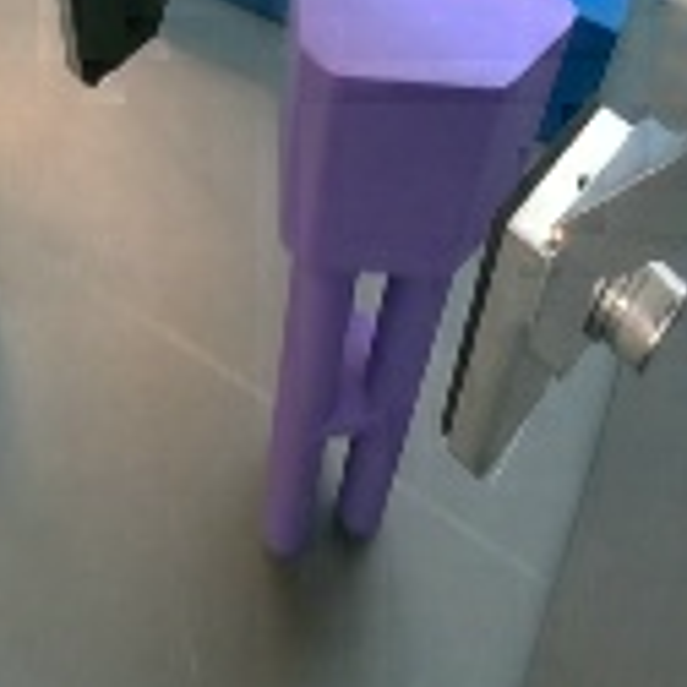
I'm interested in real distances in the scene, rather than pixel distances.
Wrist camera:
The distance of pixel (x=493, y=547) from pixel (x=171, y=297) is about 133mm.
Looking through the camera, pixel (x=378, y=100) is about 158mm away.
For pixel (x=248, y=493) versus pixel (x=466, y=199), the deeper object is pixel (x=248, y=493).
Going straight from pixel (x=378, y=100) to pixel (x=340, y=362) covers 75mm.
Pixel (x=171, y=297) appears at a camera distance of 315mm.
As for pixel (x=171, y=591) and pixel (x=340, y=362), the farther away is pixel (x=171, y=591).
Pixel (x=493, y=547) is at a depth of 289mm.
